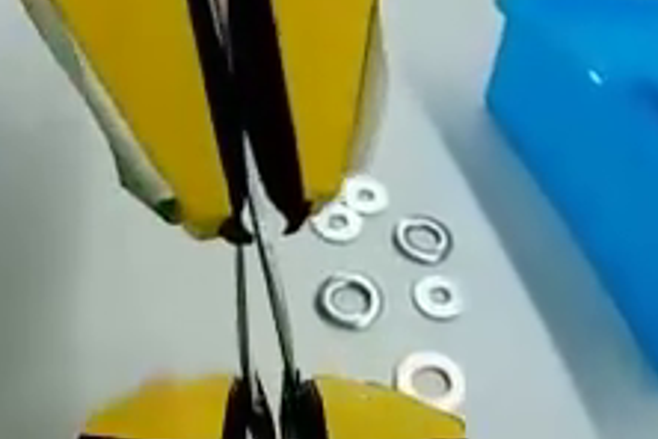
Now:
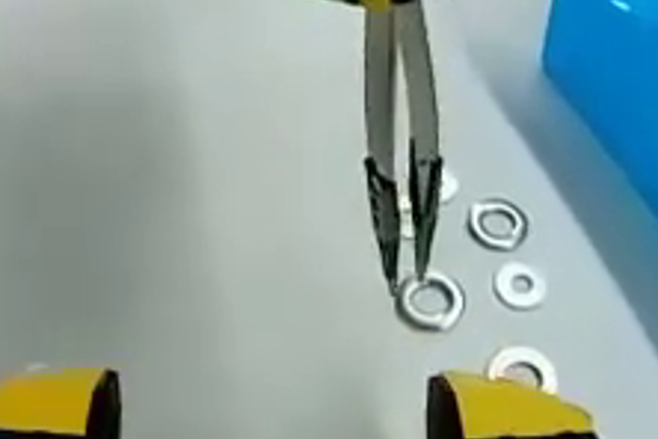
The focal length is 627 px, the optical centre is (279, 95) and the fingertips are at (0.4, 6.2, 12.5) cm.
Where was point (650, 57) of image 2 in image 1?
[593, 105]
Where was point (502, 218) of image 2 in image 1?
[427, 233]
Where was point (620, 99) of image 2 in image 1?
[555, 134]
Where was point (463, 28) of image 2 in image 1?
[410, 54]
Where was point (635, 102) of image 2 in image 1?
[568, 138]
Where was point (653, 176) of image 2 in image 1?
[582, 212]
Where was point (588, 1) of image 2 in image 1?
[536, 43]
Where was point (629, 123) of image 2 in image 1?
[561, 158]
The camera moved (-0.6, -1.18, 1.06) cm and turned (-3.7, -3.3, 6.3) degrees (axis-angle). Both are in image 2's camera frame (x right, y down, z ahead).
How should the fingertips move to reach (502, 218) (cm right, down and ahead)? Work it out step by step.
In image 1: (427, 233)
Lens distortion: noticeable, but triangulation still works here
Without the rotation = (427, 233) rotated by (3.7, 3.3, -6.3) degrees = (476, 174)
Shift in y = 174 - 218 = -44 px
Pixels from centre = 174 - 95 = 79 px
Depth = (focal length * move down - pixels from centre * move ahead) / shift = (627 * (-1.18) - 79 * 1.06) / (-44) = (-739.86 - 83.74) / (-44) = -823.6 / (-44) = 18.7 cm
Right of the camera ≈ 7.1 cm
Down from the camera ≈ 3.9 cm
From the fingertips = (right, down, depth) - fingertips = (7.1, 3.9, 18.7) - (0.4, 6.2, 12.5) = (6.7, -2.3, 6.2) cm
Would the fingertips close on that exact spot? no
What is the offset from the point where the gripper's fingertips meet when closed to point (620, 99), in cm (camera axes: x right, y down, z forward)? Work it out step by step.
In image 1: (555, 134)
Lens distortion: noticeable, but triangulation still works here
Without the rotation = (555, 134) rotated by (3.7, 3.3, -6.3) degrees = (600, 61)
Shift in y = 61 - 99 = -38 px
Pixels from centre = 61 - 95 = -34 px
Depth = (focal length * move down - pixels from centre * move ahead) / shift = (627 * (-1.18) - (-34) * 1.06) / (-38) = (-739.86 - (-36.04)) / (-38) = -703.82 / (-38) = 18.5 cm
Right of the camera ≈ 11.3 cm
Down from the camera ≈ 0.1 cm
From the fingertips = (right, down, depth) - fingertips = (11.3, 0.1, 18.5) - (0.4, 6.2, 12.5) = (10.9, -6.1, 6.0) cm
Would the fingertips close on that exact spot? no
